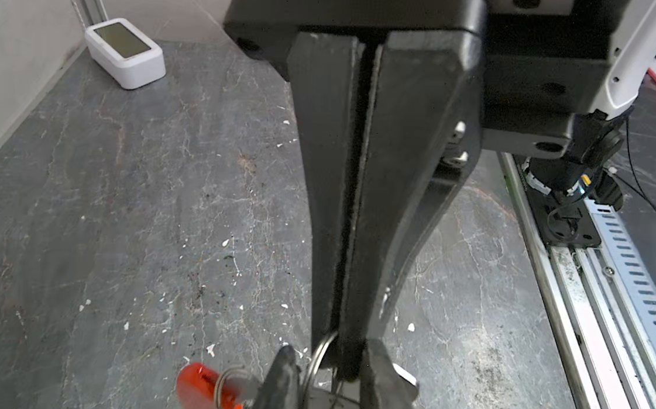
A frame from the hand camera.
Input: How much is the distance from point (542,208) to point (185,84), in cm?
Output: Around 56.0 cm.
Input: Is point (123,205) nearer the camera than point (398,402) is?
Output: No.
Input: Tell me the distance from the camera to point (518,271). Measure in cm.
Output: Around 47.4 cm.
Input: Is point (185,84) nearer to the point the photo was taken from than point (170,253)?
Output: No.
Input: Depth of point (542,208) from the viewer, in cm?
Output: Around 51.5 cm.
Input: What's the distance to point (193,220) from the camera position, in cm?
Output: Around 48.9 cm.
